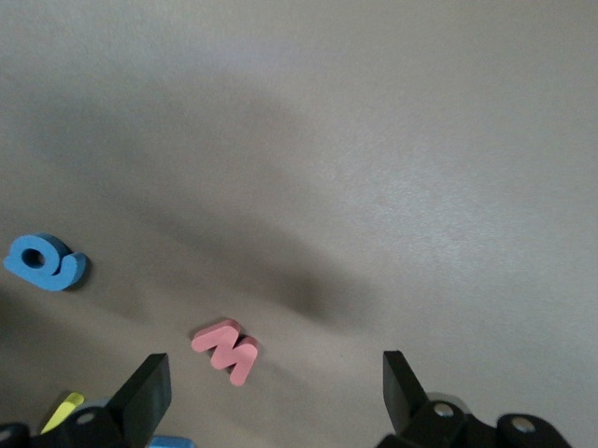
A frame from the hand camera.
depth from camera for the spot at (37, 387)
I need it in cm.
Approximately 19.9 centimetres.
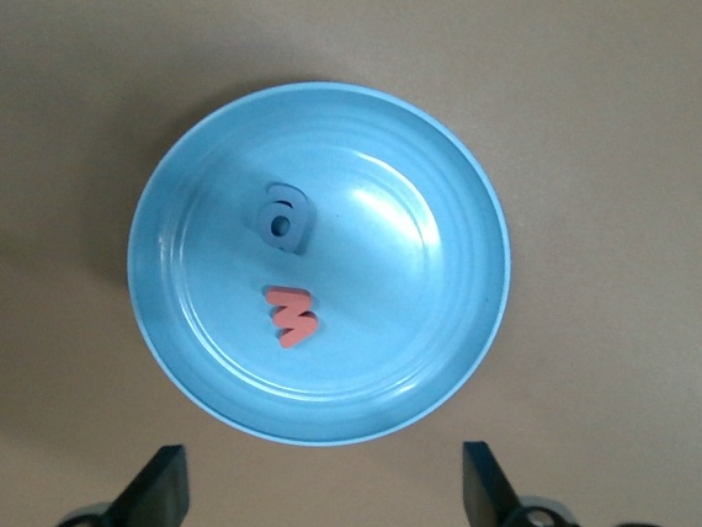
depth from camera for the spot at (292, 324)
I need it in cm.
Approximately 26.6 centimetres.
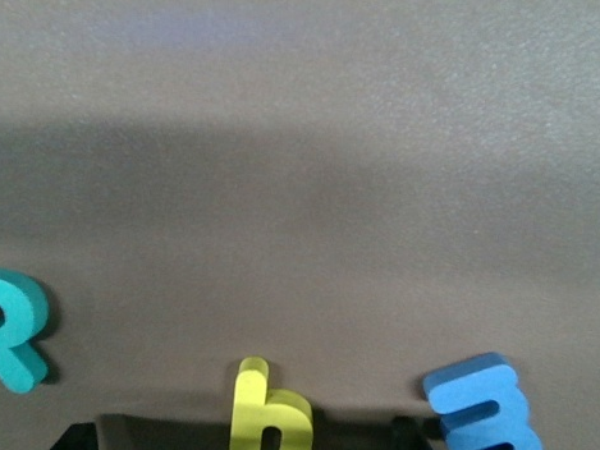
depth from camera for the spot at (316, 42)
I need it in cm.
Approximately 12.4 centimetres.
